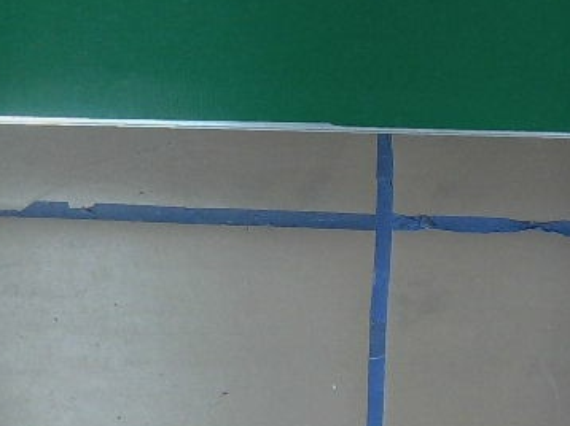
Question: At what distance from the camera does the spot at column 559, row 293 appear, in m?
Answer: 0.445

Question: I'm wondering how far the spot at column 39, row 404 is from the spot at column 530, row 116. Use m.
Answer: 0.341

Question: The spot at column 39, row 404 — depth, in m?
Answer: 0.473

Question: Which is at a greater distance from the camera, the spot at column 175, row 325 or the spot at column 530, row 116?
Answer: spot at column 175, row 325

